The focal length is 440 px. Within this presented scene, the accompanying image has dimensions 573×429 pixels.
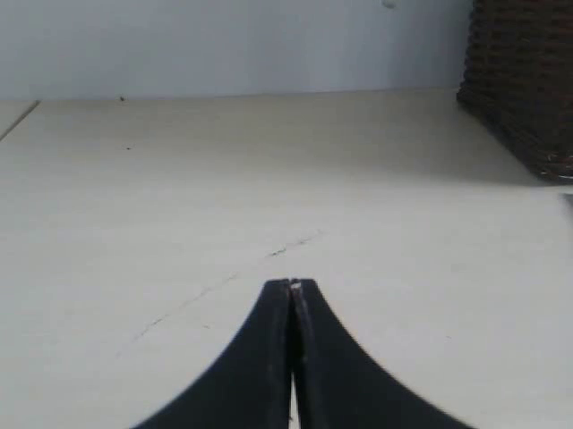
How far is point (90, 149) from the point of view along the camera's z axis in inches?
22.03

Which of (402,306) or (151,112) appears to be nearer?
(402,306)

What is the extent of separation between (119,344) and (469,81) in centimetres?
52.5

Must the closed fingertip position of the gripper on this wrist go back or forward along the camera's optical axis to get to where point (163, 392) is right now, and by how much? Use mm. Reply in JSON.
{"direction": "forward", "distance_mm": 165}

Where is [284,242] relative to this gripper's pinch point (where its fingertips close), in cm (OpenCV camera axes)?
(-0.2, 1.2, 28.1)

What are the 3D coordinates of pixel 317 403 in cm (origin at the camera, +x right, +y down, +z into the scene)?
(0.5, 3.0, 6.4)

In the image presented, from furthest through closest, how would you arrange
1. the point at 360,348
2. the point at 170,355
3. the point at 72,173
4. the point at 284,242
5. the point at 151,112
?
the point at 151,112
the point at 72,173
the point at 284,242
the point at 170,355
the point at 360,348

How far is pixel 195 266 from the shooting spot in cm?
37.8

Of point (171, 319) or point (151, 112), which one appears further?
point (151, 112)

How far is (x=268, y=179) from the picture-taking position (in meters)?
0.490

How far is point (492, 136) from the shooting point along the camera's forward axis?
1.816 ft

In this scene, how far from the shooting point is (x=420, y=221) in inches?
16.50

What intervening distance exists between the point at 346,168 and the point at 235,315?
23.5cm

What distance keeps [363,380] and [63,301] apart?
34.2 cm

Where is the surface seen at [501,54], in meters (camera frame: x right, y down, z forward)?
(0.248, -0.160, 0.508)

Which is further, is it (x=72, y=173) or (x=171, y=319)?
(x=72, y=173)

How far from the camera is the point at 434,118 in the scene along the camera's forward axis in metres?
0.599

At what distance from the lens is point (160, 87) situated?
682mm

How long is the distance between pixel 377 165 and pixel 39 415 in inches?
15.16

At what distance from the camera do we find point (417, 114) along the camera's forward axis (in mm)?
611

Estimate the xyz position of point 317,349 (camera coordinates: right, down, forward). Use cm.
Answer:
(0.6, 2.8, 8.1)

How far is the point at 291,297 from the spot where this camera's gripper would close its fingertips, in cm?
1.9

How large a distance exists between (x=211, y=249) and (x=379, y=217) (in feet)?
0.532

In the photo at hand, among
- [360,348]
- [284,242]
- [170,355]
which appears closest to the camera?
[360,348]

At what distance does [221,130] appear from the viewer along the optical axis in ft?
1.939

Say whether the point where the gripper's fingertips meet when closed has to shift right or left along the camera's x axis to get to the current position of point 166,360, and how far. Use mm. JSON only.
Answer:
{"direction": "left", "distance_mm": 82}

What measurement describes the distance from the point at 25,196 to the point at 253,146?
258mm
